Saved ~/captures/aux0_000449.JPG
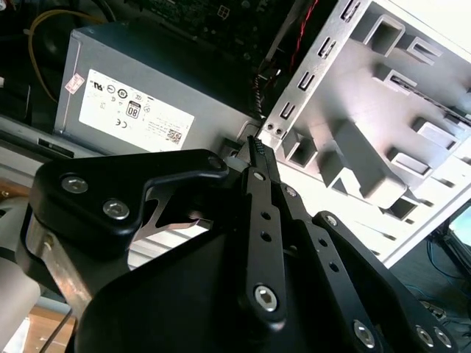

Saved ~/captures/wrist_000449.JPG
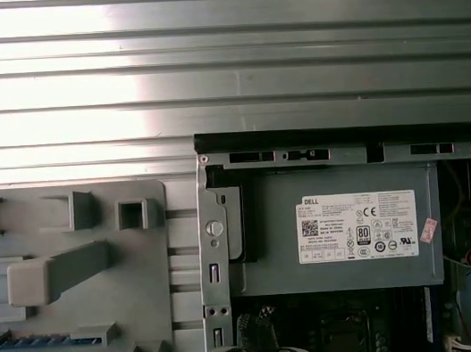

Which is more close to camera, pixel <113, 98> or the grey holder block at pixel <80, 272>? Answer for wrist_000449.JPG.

the grey holder block at pixel <80, 272>

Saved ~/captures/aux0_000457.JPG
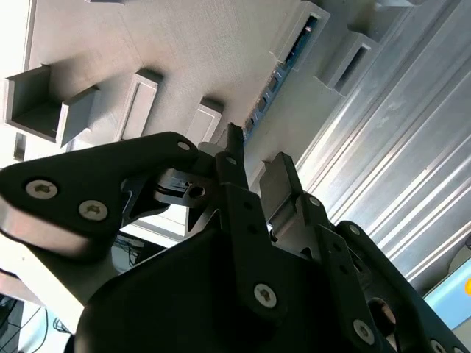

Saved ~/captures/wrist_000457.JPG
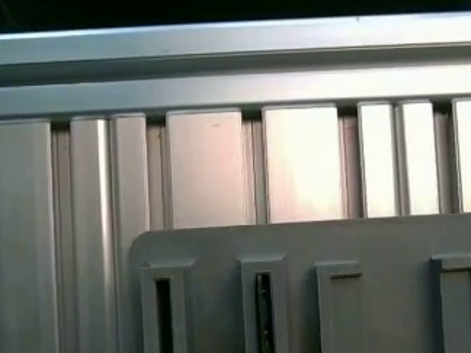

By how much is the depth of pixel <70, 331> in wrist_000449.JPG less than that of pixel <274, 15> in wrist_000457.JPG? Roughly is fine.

74 centimeters

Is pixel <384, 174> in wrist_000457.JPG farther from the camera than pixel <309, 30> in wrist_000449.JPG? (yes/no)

no

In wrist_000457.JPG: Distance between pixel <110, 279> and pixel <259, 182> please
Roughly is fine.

7 centimeters

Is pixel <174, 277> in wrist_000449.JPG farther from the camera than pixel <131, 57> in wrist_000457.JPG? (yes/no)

yes

